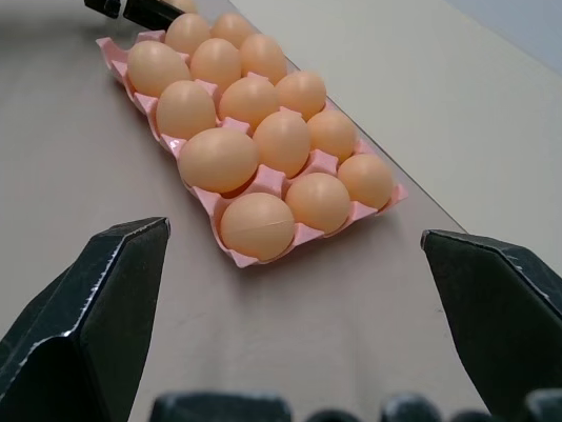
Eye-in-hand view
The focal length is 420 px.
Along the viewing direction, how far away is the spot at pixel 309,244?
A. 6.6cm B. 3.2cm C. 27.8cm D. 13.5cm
C. 27.8cm
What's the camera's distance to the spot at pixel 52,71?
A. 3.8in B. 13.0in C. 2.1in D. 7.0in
B. 13.0in
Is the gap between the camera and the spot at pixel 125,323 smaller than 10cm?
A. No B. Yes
B. Yes
